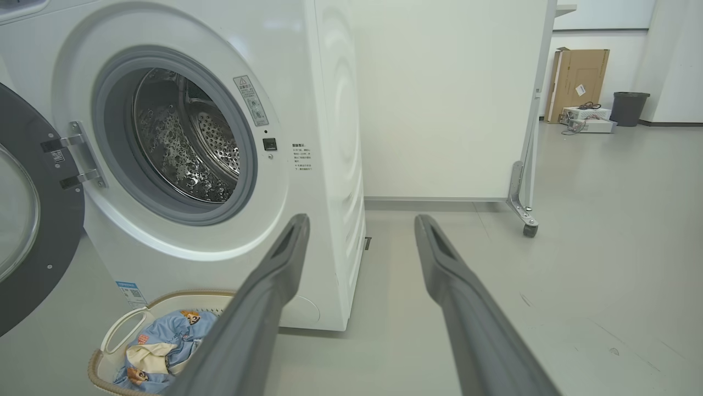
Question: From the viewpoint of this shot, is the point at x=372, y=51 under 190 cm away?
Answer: Yes

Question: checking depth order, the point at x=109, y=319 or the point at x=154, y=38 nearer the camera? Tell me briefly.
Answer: That would be the point at x=154, y=38.

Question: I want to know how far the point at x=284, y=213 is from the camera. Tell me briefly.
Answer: It's roughly 49.3 cm from the lens.

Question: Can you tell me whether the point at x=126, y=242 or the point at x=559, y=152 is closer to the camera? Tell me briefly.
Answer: the point at x=126, y=242

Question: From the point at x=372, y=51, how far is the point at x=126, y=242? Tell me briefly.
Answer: Approximately 88.1 cm.

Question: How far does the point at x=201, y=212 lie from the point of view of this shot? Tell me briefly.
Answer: Estimated at 54.8 cm.

